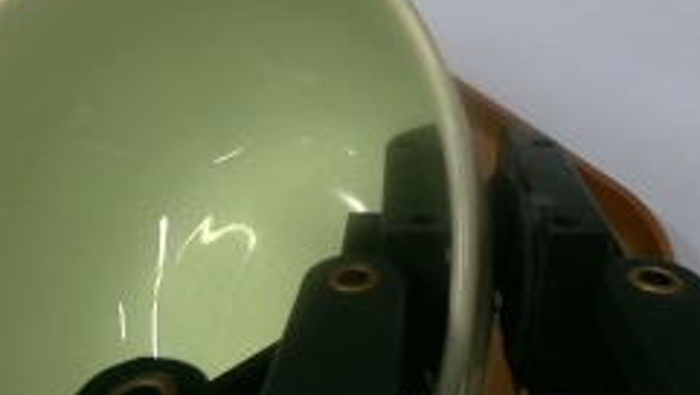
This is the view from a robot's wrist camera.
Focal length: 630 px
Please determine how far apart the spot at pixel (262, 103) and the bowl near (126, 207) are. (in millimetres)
approximately 49 mm
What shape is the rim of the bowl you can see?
The rim is curved and looks round.
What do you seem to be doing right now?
I seem to be gripping a bowl by its rim, or about to, with one jaw on each side of it.
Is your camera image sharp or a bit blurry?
The image is a bit blurry and low in detail.
